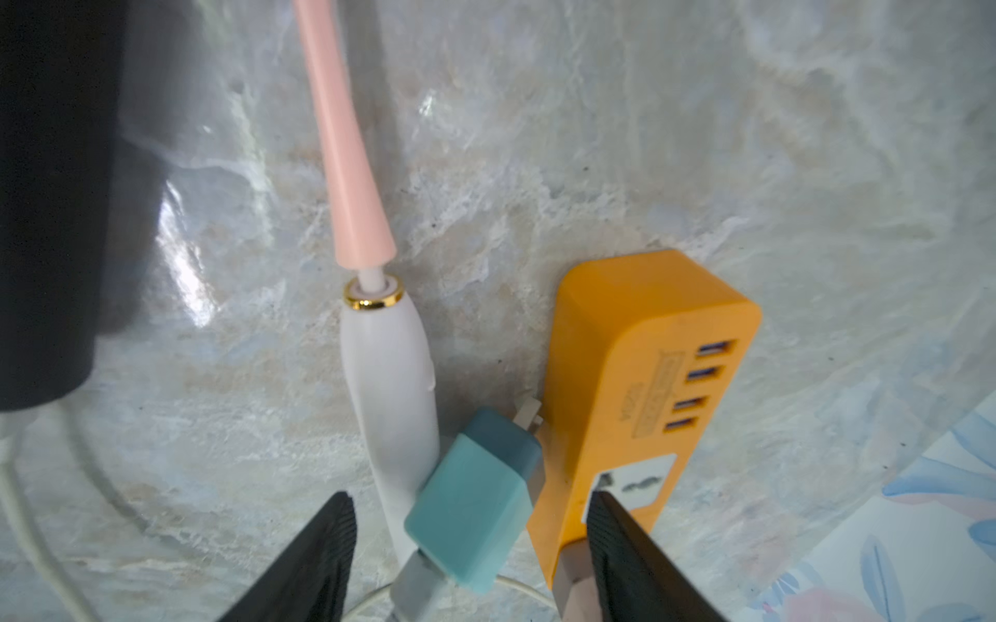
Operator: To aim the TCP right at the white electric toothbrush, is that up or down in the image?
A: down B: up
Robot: B
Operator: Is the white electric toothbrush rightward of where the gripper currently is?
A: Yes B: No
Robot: B
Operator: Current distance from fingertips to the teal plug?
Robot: 12 mm.
